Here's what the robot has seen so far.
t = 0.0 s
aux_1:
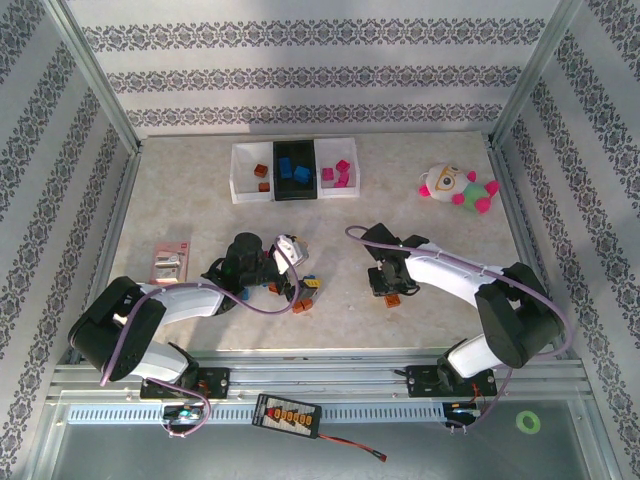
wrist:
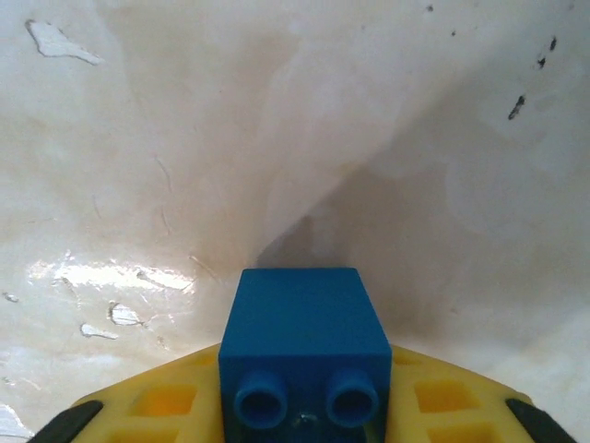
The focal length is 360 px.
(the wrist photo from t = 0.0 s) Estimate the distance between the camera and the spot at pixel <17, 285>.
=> 10.0 centimetres
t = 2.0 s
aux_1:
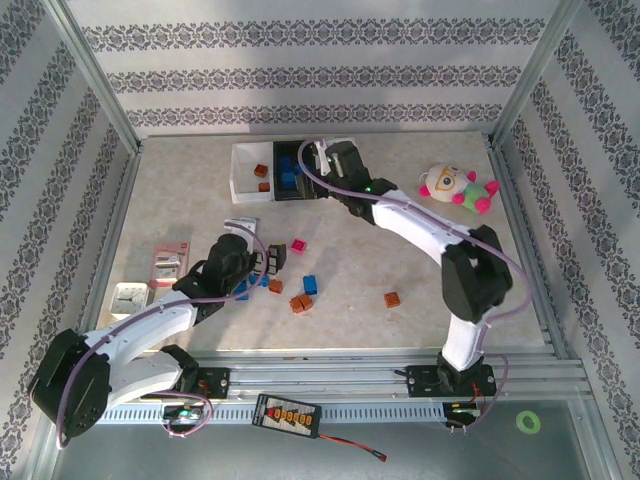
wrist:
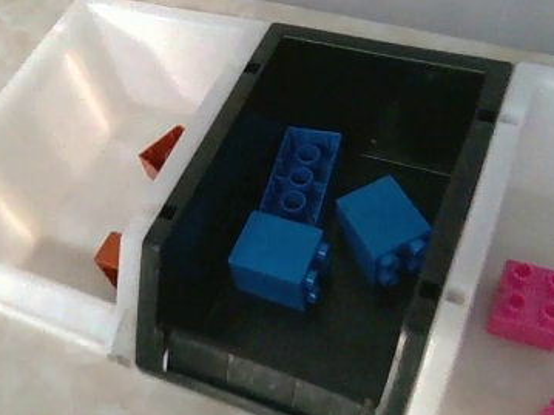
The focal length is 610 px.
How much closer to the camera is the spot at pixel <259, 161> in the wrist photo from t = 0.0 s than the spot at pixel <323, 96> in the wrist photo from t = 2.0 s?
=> 23.7 centimetres
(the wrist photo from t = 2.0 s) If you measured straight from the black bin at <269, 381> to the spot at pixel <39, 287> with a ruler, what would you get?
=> 12.3 centimetres
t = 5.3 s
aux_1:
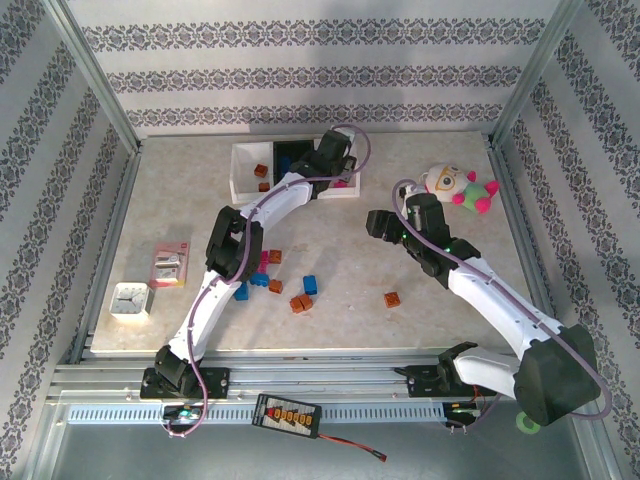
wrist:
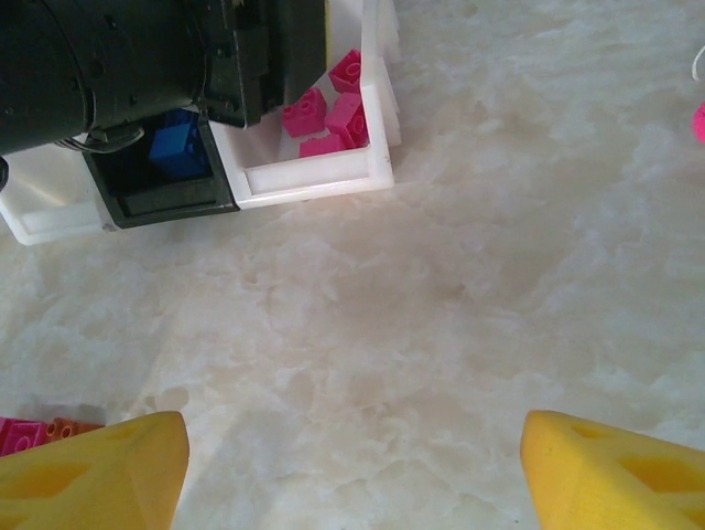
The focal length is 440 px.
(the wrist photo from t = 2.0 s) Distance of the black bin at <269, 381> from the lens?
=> 25.1 centimetres
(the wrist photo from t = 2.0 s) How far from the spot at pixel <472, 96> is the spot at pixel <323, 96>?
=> 7.7 centimetres
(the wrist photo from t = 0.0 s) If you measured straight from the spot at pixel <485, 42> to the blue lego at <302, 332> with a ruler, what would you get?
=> 8.0 centimetres
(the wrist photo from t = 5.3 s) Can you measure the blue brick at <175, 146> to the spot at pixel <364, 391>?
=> 26.6 centimetres
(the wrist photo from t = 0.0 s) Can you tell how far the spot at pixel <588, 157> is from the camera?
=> 9.5 centimetres
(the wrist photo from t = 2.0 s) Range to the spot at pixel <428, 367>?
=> 21.8 centimetres
